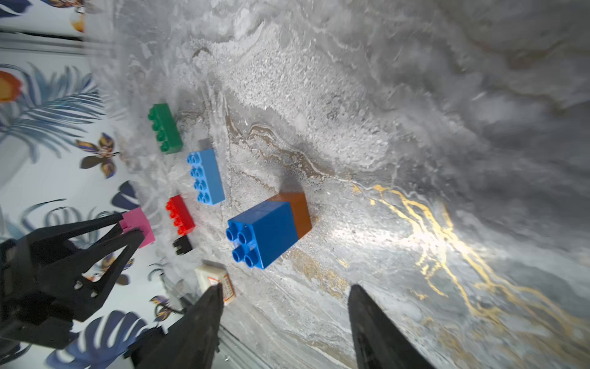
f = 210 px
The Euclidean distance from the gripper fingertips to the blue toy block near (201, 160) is 19.1 cm.
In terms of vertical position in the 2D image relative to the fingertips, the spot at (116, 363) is further down.
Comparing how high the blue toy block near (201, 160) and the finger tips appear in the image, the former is higher.
